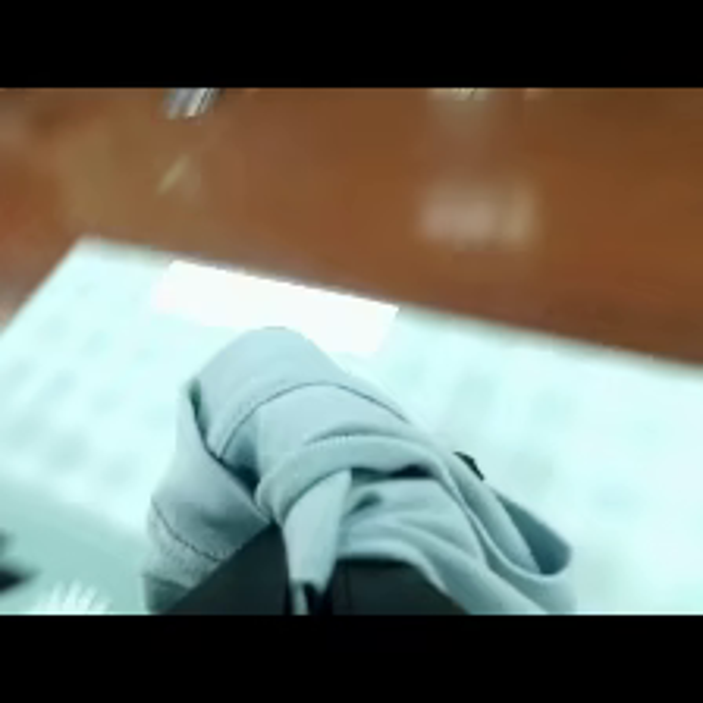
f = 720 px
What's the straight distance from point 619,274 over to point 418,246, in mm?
Around 213 mm
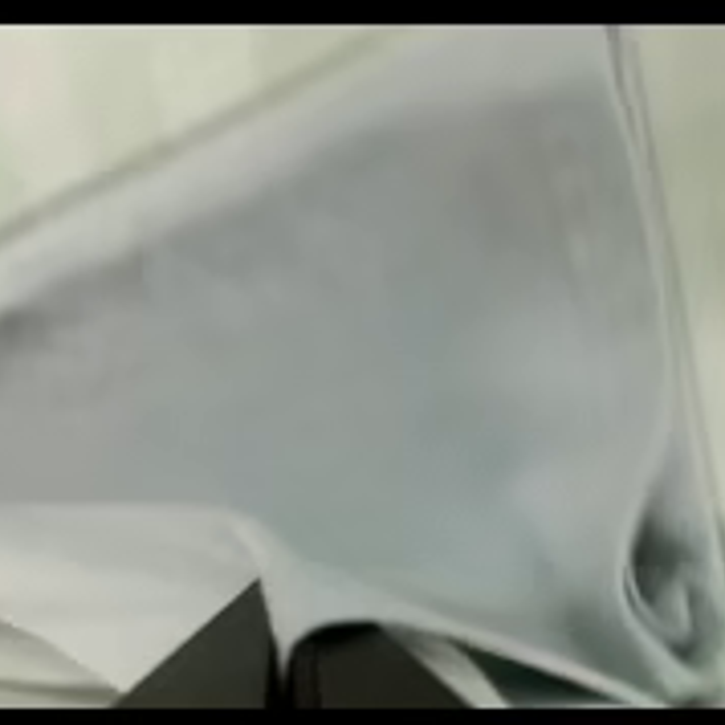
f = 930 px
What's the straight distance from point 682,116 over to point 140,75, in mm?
Around 164 mm
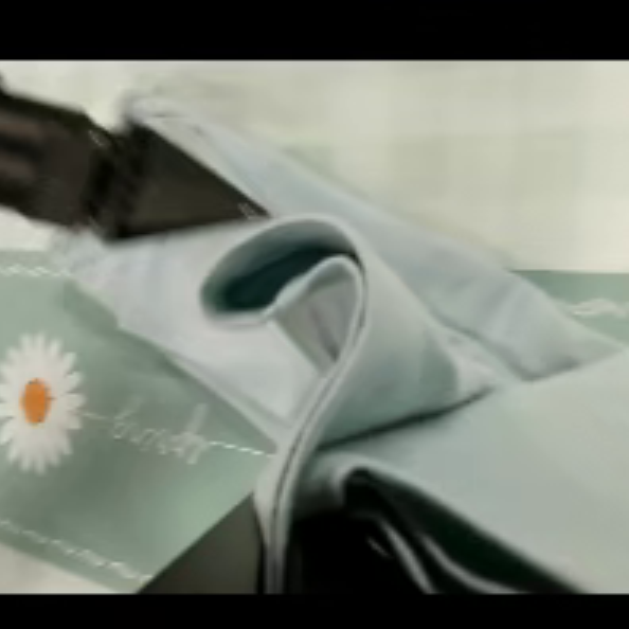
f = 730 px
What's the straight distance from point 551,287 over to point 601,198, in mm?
Around 52 mm
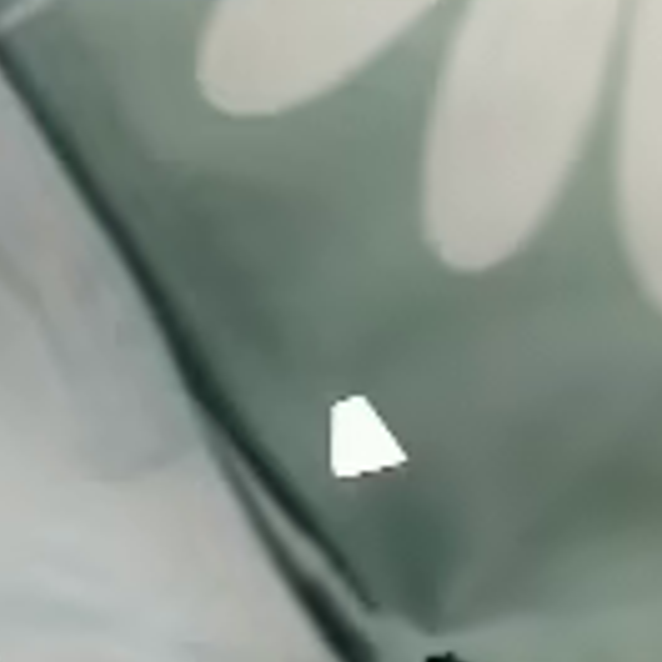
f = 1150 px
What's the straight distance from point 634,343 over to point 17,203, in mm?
Around 81 mm
